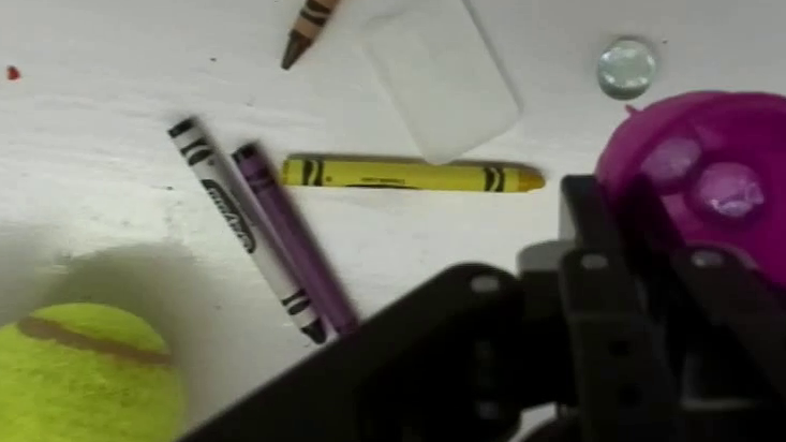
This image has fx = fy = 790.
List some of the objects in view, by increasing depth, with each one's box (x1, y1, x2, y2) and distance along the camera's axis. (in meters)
- yellow crayon: [281, 156, 545, 193]; 0.261 m
- purple crayon: [232, 144, 359, 336]; 0.267 m

